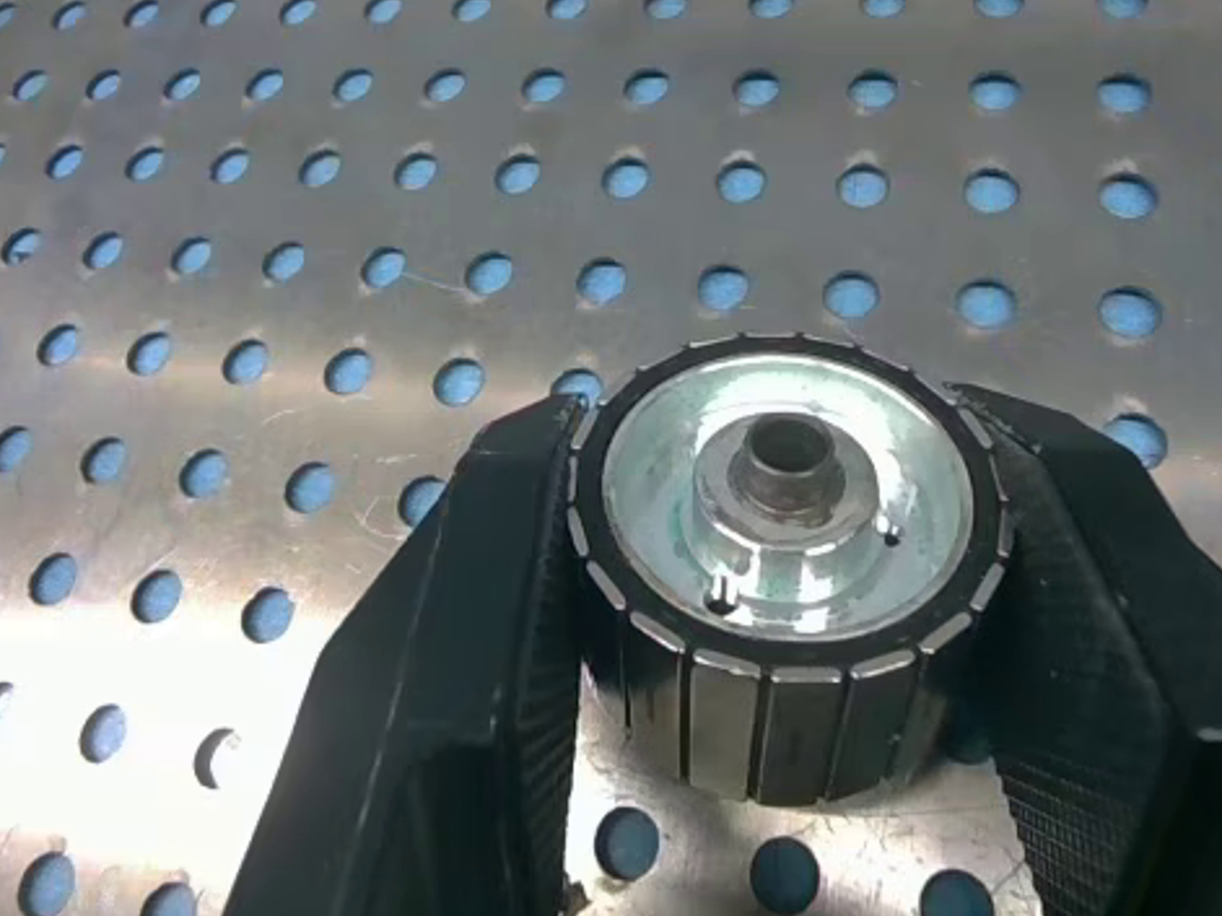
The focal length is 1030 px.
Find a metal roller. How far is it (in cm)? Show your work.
Position in the image: (792, 535)
Edge pixels: (764, 337), (829, 800)
Apparent size = sqrt((829 - 764)**2 + (800 - 337)**2) = 468 px
True size ~ 3.8 cm
Distance = focal length * true size / apparent size = 1030 * 3.8 / 468 = 8.4 cm
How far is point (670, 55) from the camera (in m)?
0.153
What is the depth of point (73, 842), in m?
0.112
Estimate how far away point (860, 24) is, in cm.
14.9
